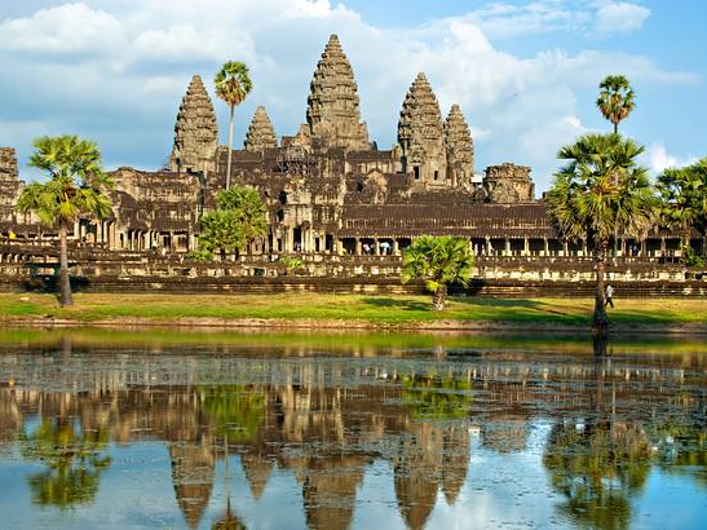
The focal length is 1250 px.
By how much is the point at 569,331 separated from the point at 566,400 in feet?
87.7

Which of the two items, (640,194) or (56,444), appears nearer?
(56,444)

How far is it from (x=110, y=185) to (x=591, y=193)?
25165 mm

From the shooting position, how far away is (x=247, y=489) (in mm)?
17647

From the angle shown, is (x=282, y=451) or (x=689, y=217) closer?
(x=282, y=451)

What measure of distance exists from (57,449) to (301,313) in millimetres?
36988

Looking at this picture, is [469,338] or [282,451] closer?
[282,451]

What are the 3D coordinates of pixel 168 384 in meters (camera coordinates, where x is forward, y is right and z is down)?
(30.10, -4.46, 2.88)

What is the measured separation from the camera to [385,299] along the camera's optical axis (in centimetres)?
6514

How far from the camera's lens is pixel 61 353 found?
39.0m

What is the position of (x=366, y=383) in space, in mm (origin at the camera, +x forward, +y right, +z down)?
(31097, 322, 2944)

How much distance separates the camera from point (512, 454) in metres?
20.8

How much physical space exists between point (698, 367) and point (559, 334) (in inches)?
666

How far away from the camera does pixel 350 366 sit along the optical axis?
35750mm

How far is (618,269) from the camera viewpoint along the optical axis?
8005 cm

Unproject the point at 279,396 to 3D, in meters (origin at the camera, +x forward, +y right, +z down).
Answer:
(28.08, -1.66, 2.95)

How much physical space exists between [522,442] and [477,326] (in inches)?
1331

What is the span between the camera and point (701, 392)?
98.5ft

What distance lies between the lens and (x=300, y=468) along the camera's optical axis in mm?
19245

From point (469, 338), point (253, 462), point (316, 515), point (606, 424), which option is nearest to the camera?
point (316, 515)

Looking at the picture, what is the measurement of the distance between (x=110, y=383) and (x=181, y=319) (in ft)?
87.6

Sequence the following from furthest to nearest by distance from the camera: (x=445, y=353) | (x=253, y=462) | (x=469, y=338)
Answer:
(x=469, y=338) → (x=445, y=353) → (x=253, y=462)

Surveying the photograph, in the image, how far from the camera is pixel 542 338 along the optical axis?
50.8 m
